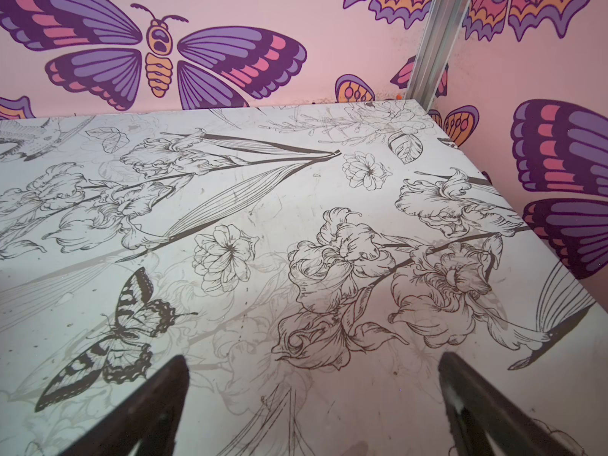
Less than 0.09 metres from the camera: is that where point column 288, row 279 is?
No.
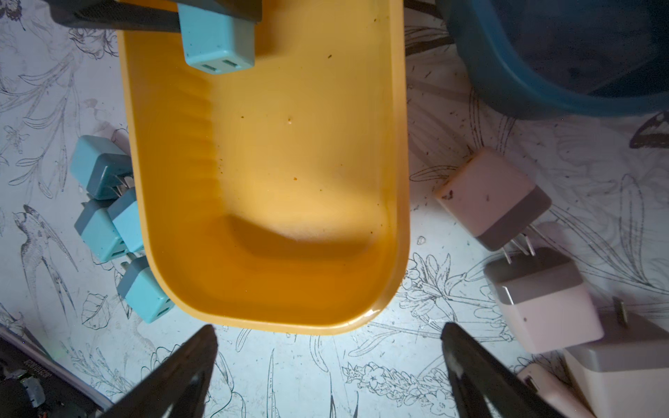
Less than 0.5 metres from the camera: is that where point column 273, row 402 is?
Yes.
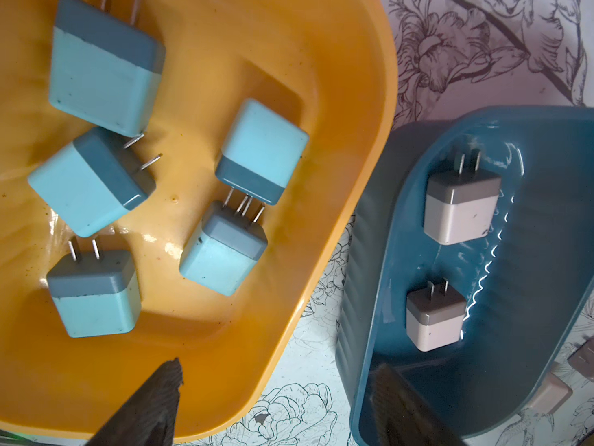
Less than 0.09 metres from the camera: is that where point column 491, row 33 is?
No.
